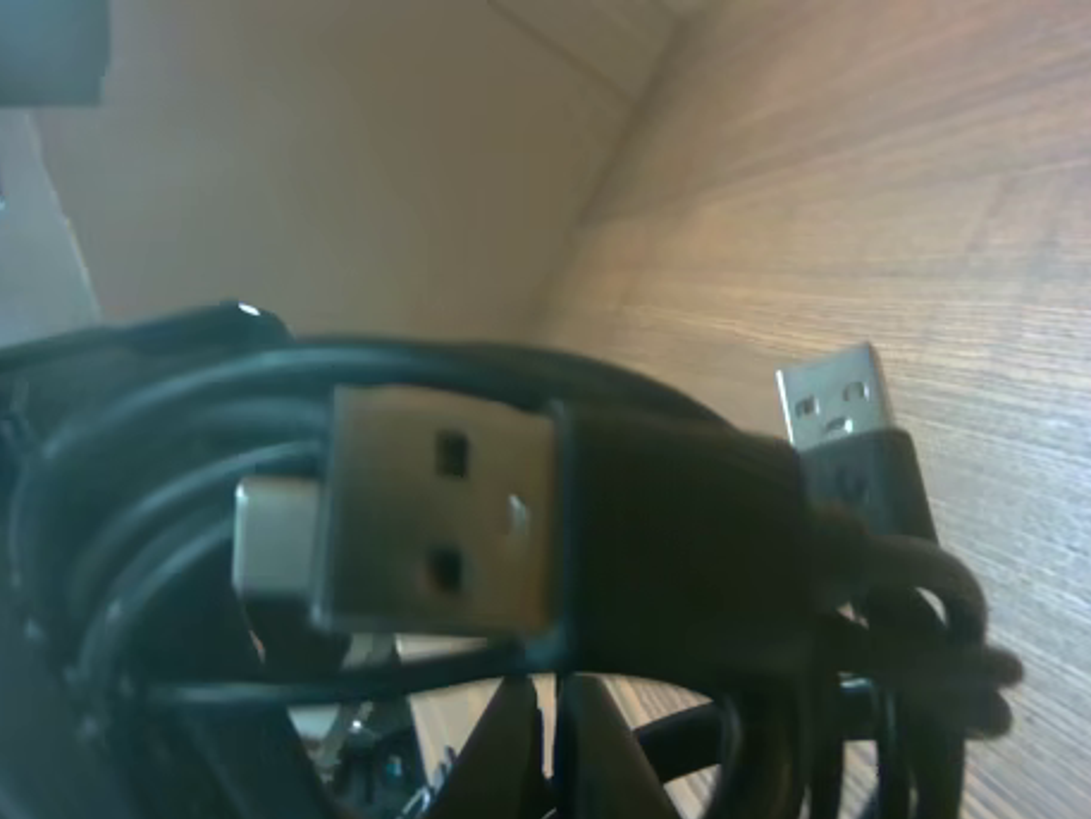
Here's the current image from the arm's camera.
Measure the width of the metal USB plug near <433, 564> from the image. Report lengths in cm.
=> 2.0 cm
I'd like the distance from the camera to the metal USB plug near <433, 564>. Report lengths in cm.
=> 6.7 cm
